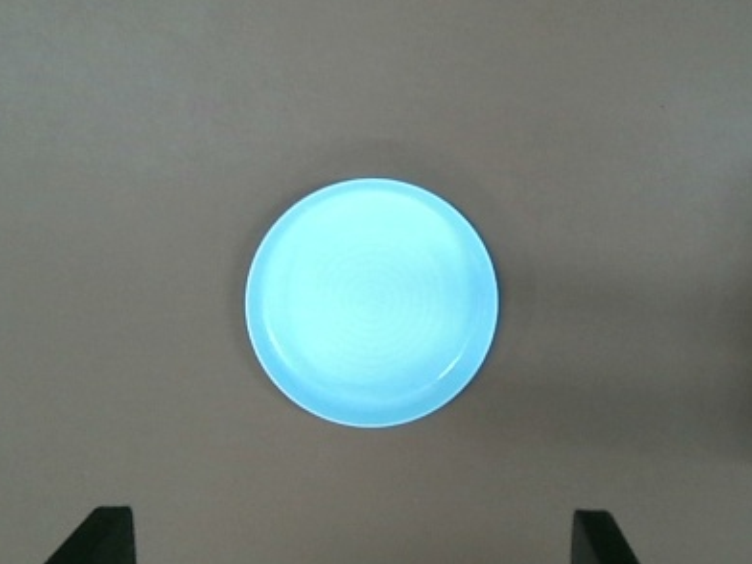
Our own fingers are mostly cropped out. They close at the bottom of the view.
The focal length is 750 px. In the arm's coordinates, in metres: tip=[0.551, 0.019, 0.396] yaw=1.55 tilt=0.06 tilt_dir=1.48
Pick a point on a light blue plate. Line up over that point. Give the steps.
Light blue plate: at (375, 296)
Spot straight below the gripper: (355, 305)
Offset right in the picture ≈ 0.015 m
Offset up in the picture ≈ 0.007 m
Picture right, in the arm's axes = (cos(yaw), sin(yaw)) = (cos(1.55), sin(1.55)) = (0.021, 1.000)
Picture up, in the arm's axes = (-sin(yaw), cos(yaw)) = (-1.000, 0.021)
Move = offset right * picture right + offset up * picture up = 0.015 * (0.021, 1.000) + 0.007 * (-1.000, 0.021) = (-0.007, 0.015) m
Target = tip + move = (0.551, 0.019) + (-0.007, 0.015) = (0.544, 0.034) m
Distance to move = sqrt((-0.007)^2 + 0.015^2) = 0.017 m
Lined up before the move (within 0.02 m)? 0.017 < 0.02, so yes
